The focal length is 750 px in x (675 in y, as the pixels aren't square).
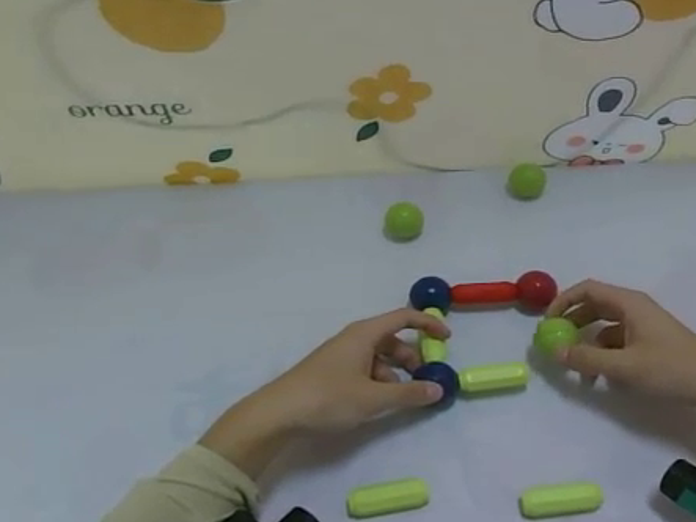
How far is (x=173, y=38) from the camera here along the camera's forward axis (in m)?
0.55

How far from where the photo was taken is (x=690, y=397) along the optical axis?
18.27 inches

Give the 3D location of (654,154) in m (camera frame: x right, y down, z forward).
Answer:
(0.296, -0.113, 0.690)

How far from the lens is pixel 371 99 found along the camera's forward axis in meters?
0.63

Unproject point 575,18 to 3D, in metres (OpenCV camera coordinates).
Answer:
(0.171, -0.202, 0.530)

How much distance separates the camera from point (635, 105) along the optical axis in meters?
0.62

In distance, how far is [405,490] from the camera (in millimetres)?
516

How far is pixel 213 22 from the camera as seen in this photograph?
21.23 inches

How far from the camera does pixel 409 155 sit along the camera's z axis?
70.1 centimetres

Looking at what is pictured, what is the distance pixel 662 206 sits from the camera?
2.267ft

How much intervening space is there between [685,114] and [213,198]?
0.45 m

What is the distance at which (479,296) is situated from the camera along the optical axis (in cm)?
60.2

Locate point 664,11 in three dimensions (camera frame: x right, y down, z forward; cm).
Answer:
(23.4, -20.4, 51.3)
